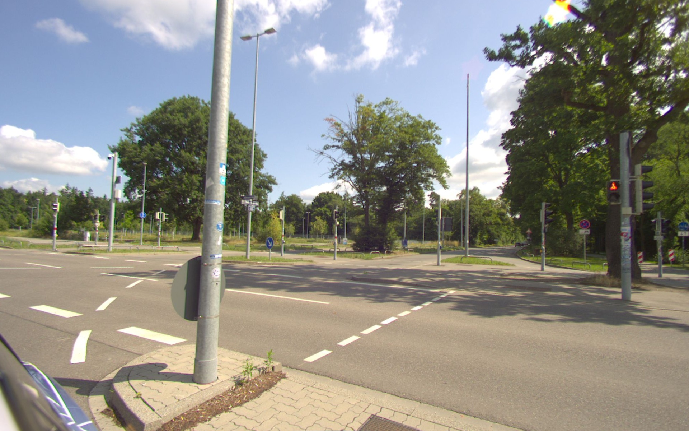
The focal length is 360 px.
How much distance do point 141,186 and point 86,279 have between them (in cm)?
3777

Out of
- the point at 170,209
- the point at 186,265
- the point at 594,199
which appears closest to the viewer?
the point at 186,265

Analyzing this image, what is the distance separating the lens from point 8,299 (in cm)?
766

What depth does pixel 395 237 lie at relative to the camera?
3098 cm

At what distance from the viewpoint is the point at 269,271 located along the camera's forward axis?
1461 cm

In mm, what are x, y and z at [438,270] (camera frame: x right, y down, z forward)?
(4772, 2611, 17240)

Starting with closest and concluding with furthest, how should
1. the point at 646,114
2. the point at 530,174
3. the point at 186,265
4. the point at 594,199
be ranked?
the point at 646,114 → the point at 186,265 → the point at 594,199 → the point at 530,174

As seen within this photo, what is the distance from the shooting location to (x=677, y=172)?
91.2 feet

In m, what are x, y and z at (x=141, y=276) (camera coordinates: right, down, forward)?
(-6.64, 2.02, 12.06)

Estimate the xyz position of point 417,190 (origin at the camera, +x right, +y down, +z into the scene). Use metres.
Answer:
(6.52, -1.91, 29.92)

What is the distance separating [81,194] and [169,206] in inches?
641

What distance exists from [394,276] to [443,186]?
1874cm

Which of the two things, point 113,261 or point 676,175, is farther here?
point 676,175

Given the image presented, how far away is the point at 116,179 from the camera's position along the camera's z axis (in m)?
22.5

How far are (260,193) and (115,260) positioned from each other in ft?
104

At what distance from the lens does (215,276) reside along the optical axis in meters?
12.3

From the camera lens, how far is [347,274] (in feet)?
46.8

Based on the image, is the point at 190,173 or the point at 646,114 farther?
the point at 190,173

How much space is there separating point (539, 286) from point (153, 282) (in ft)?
38.9

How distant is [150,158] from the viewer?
43.8m

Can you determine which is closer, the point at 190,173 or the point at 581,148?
the point at 581,148

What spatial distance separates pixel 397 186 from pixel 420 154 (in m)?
3.44

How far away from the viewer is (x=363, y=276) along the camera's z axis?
13925 millimetres
